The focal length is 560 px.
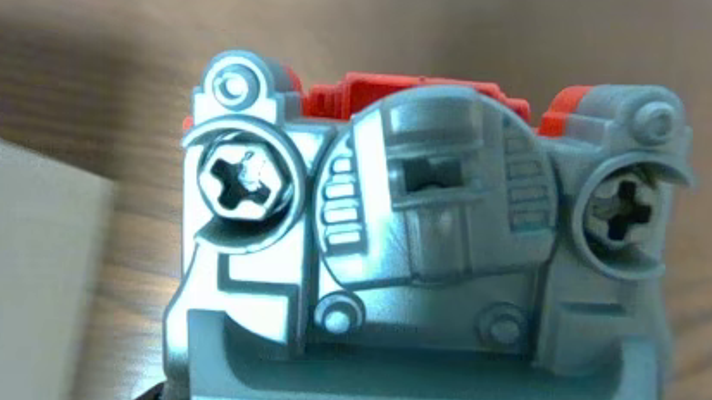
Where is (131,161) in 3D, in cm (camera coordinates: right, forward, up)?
(-10.6, 27.3, 1.8)

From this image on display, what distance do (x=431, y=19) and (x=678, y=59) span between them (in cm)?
13.4

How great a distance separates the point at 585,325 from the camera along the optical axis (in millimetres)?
67

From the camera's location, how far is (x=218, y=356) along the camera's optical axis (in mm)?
67

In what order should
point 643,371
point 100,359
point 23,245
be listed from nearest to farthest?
point 643,371 → point 23,245 → point 100,359

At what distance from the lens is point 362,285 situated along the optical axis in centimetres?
7.0

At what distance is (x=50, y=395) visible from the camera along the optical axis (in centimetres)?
23.8

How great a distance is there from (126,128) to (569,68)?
0.224 metres

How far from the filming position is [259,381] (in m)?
0.065

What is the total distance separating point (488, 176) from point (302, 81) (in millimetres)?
225

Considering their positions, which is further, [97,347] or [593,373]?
[97,347]

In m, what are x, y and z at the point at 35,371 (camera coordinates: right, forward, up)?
(-0.126, 0.222, -0.068)

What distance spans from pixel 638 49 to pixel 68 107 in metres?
0.289

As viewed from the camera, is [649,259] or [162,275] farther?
[162,275]

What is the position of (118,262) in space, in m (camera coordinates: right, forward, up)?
(-0.111, 0.267, -0.030)

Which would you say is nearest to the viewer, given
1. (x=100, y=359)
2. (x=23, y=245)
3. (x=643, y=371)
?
(x=643, y=371)

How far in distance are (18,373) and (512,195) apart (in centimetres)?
21.2

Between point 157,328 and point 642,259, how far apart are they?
0.241 metres

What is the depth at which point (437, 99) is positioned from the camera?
0.219 feet

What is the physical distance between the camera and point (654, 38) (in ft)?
0.961

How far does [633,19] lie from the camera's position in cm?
29.4

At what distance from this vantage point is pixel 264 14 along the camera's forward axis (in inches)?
11.16
